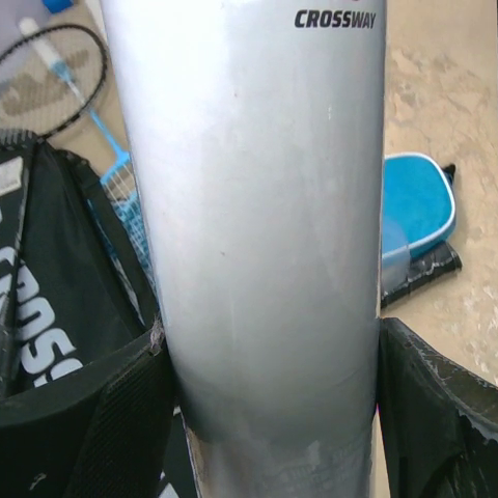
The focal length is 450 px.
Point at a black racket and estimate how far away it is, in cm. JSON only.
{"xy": [42, 82], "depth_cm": 61.5}
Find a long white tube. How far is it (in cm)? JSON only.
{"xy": [249, 75], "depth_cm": 7.7}
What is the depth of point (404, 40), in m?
0.540
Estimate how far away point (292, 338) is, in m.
0.098
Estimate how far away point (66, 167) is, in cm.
52.0
